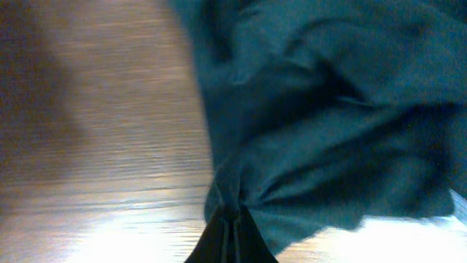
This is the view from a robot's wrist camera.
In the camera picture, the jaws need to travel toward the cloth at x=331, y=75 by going up.
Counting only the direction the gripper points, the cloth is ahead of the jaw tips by 6.8 centimeters.
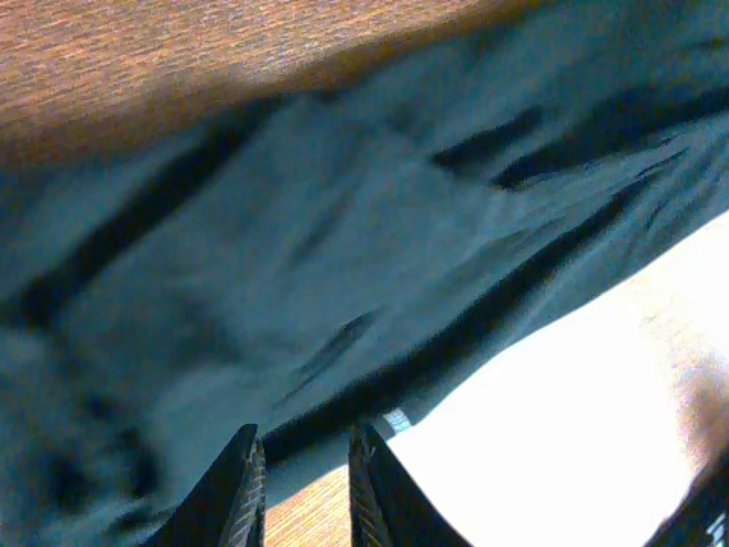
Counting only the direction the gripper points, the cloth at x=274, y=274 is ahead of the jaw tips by 8.2 centimeters.
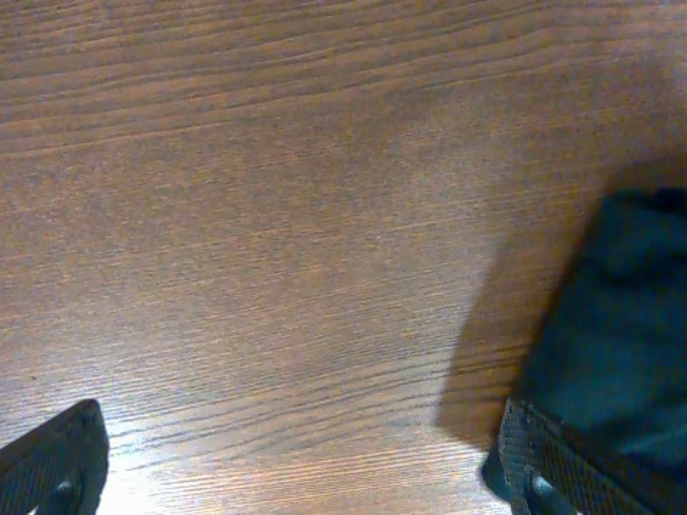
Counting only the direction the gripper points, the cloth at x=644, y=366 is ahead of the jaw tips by 9.5 centimeters.
